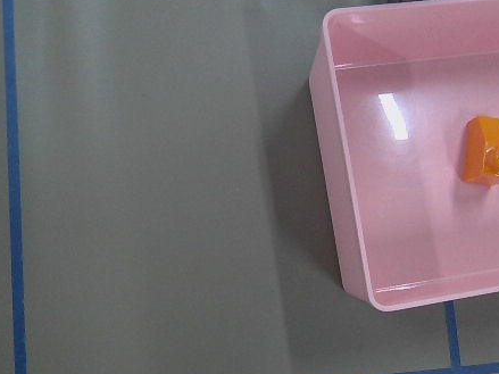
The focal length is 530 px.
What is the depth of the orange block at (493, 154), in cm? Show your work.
Real size ≈ 6.5 cm
Endpoints: (491, 186), (497, 119)
Apparent size = sqrt((497 - 491)^2 + (186 - 119)^2) = 67 px
Depth = focal length * real size / apparent size = 530 * 6.5 / 67 = 51.4 cm
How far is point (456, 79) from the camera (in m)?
0.537
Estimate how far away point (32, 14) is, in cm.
49.5
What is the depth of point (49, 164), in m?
0.484
